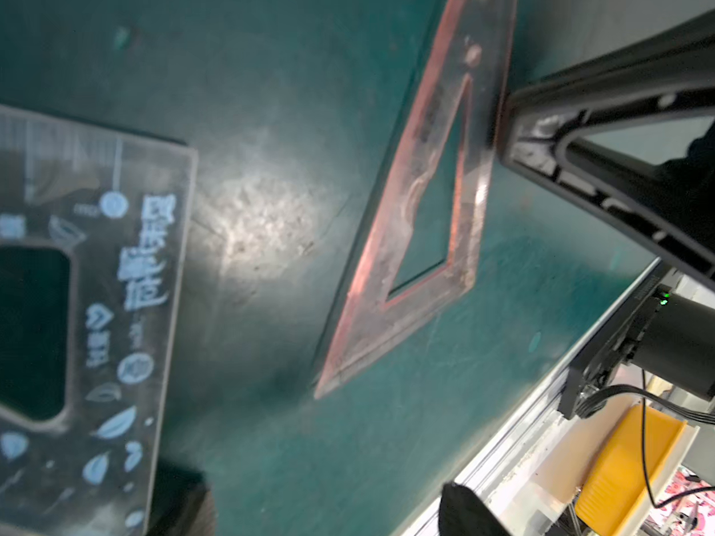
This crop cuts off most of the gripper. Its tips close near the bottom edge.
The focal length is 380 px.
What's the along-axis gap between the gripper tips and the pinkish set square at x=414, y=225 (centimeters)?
About 3.7cm, forward only.
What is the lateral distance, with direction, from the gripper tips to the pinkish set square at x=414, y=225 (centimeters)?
Roughly 2.3cm to the right for the pinkish set square at x=414, y=225.
